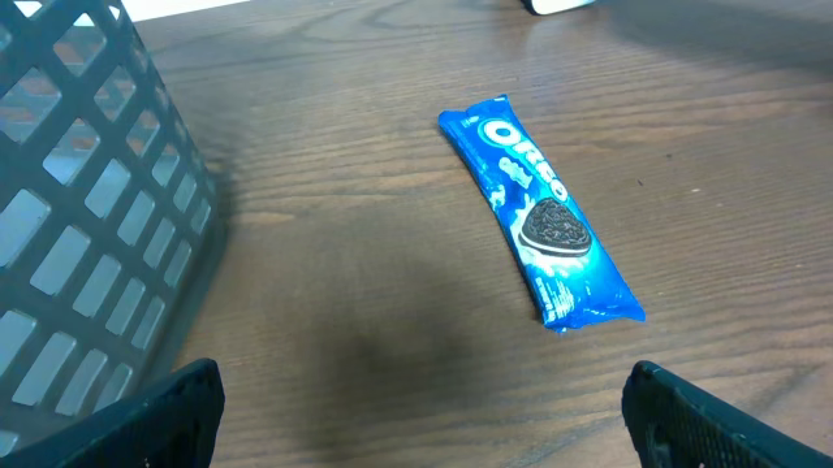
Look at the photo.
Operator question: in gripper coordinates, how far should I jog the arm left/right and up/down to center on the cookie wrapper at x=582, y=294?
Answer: 9.4 centimeters right; 6.5 centimeters down
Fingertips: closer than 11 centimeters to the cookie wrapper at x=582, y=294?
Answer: no
